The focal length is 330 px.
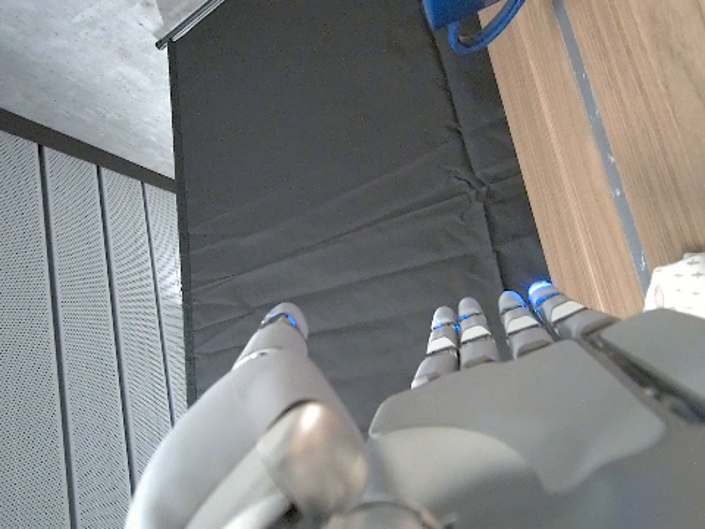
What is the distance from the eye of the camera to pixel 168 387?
1556 millimetres

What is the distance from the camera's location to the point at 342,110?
30.64 inches

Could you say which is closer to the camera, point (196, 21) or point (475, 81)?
point (475, 81)

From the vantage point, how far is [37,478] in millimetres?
1103

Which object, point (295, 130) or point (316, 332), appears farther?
point (295, 130)

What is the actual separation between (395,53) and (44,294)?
1391mm

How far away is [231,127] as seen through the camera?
941mm

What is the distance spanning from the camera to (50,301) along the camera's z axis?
1.29m

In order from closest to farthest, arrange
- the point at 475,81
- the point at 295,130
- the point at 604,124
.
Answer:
1. the point at 604,124
2. the point at 475,81
3. the point at 295,130

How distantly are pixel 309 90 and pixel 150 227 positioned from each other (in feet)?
4.11

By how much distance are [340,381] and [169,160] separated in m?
1.55

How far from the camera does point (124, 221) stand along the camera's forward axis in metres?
1.61

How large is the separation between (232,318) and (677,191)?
0.83 metres

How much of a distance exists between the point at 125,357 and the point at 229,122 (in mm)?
1048

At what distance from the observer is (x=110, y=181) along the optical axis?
1612mm

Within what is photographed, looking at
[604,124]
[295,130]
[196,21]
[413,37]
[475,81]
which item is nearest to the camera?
[604,124]

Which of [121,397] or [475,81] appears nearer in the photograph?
[475,81]

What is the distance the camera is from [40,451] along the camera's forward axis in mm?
1129

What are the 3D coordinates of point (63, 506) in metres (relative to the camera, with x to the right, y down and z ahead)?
(-0.914, 0.716, 1.133)

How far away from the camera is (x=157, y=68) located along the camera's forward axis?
127.9 cm

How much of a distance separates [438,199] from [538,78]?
31.4cm

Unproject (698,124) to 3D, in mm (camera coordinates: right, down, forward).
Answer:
(166, -62, 140)

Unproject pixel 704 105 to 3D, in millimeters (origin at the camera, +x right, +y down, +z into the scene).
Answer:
(162, -68, 134)
